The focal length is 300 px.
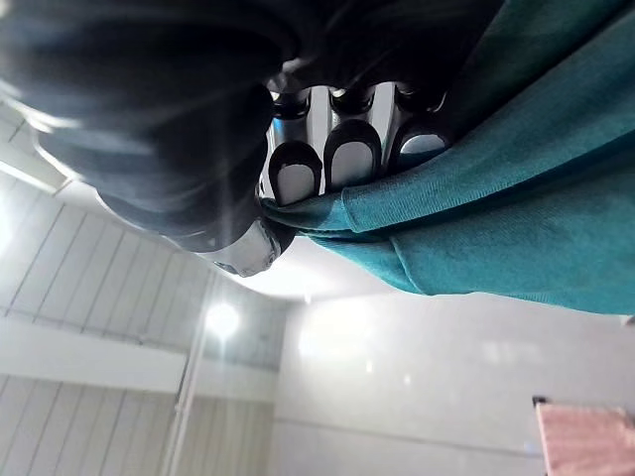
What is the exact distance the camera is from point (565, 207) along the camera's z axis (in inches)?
2.89

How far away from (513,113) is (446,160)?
1.8 centimetres

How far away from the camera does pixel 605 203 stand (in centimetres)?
7.3

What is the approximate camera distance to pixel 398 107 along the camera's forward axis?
7.8 centimetres

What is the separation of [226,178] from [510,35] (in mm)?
71

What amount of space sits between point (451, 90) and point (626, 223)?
2.15 inches

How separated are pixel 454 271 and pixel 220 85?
3.06 inches

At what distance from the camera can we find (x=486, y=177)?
7.1 centimetres

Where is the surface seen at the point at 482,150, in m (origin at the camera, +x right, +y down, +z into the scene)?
(0.041, -0.023, 0.070)

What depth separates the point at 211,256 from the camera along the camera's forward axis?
3.58 inches

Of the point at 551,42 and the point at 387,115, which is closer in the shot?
the point at 551,42

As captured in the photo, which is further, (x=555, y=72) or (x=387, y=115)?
(x=387, y=115)

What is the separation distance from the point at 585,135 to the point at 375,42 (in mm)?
54

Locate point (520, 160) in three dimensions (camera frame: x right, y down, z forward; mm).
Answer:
(50, -21, 70)

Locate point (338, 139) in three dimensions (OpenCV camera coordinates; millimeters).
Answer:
(8, -30, 83)

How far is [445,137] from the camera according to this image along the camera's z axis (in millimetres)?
73

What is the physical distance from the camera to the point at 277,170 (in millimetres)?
86

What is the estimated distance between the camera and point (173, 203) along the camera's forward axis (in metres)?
0.064

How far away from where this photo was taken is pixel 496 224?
0.255ft

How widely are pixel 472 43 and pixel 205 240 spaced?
0.253ft
